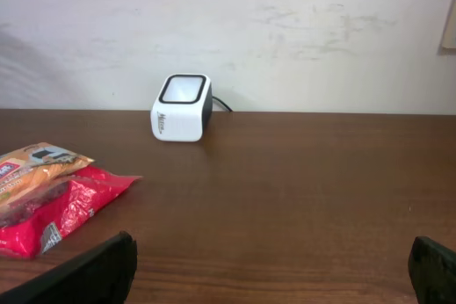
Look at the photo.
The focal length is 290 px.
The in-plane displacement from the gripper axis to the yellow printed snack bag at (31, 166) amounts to 31 centimetres to the left and 10 centimetres down.
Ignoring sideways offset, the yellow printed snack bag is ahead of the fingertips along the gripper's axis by 24 centimetres.
